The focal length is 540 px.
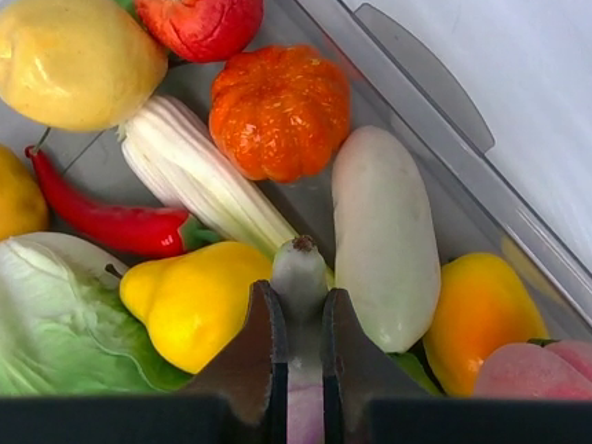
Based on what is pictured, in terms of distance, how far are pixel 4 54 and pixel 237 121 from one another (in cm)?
11.6

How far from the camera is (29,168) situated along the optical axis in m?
0.384

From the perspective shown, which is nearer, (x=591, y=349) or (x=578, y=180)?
(x=591, y=349)

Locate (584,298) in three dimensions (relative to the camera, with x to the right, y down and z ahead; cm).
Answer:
(13.0, 3.5, 23.6)

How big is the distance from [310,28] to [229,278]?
15.2 cm

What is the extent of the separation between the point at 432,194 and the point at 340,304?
7.71 inches

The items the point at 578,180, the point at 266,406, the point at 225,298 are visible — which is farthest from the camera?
the point at 578,180

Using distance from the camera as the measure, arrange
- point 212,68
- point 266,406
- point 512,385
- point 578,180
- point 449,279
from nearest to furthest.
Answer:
point 266,406 < point 512,385 < point 449,279 < point 578,180 < point 212,68

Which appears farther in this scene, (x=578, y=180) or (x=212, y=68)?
(x=212, y=68)

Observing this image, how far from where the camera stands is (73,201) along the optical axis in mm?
363

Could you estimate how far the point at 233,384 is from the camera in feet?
0.269

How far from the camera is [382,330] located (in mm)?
260

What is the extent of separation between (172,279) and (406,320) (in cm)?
11.7

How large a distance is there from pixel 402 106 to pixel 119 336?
18.4cm

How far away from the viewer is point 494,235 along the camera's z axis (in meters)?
0.300

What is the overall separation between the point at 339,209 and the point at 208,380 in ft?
0.718

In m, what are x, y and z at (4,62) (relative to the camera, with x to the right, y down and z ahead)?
(-0.141, -0.078, 0.266)

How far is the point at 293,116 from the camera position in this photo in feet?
0.910

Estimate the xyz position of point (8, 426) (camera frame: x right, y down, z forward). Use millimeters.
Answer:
(-18, 13, 33)

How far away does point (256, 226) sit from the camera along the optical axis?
0.312m

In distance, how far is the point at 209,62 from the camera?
0.307 metres

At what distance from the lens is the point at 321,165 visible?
0.297 metres

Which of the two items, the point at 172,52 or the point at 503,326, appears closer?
the point at 503,326
